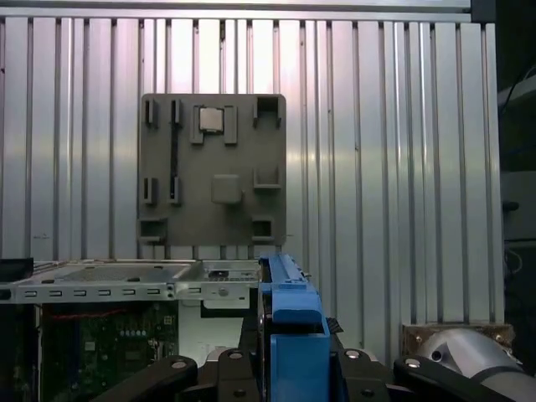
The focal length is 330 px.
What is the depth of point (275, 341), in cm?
11.8
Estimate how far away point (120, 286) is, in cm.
30.3
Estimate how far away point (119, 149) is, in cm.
47.7
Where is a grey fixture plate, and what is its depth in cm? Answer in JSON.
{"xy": [213, 150], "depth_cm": 47.4}
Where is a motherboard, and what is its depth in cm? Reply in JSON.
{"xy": [97, 343], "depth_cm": 45.2}
